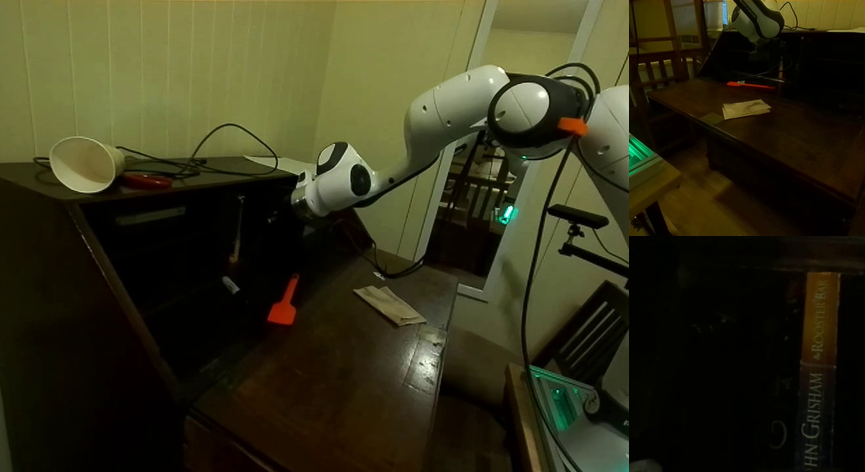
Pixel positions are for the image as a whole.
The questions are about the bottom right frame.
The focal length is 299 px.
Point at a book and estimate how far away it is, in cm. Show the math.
Location: (817, 380)
Endpoints: (799, 370), (835, 372)
Span in pixels = √((835 − 799)² + (372 − 370)²) = 36 px
Real span ≈ 2.4 cm
Distance from the camera = focal length × real span ÷ span in pixels = 299 × 2.4 ÷ 36 = 19.9 cm
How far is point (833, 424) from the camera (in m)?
0.200
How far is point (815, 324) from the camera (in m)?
0.220
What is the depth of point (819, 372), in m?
0.211
